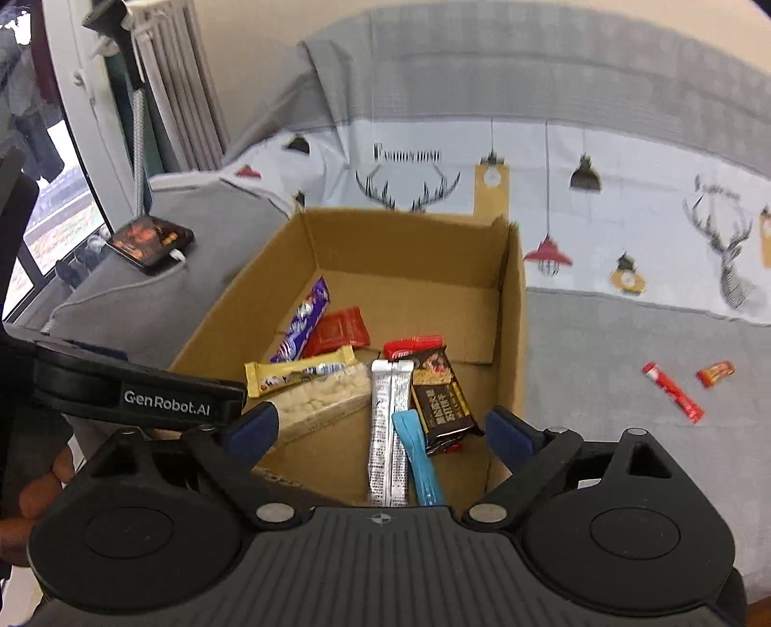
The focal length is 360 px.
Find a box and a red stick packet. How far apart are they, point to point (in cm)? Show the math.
Box: pixel (418, 275), depth ≈ 48.5 cm
Red stick packet: pixel (343, 327), depth ≈ 41.7 cm
Difference across the image ≈ 11.7 cm
Depth difference = 48.5 - 41.7 = 6.8 cm
Total distance = sqrt(difference across the image^2 + depth difference^2) = sqrt(11.7^2 + 6.8^2) = 13.5 cm
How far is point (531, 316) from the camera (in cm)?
45.7
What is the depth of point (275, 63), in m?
0.757
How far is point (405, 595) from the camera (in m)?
0.039
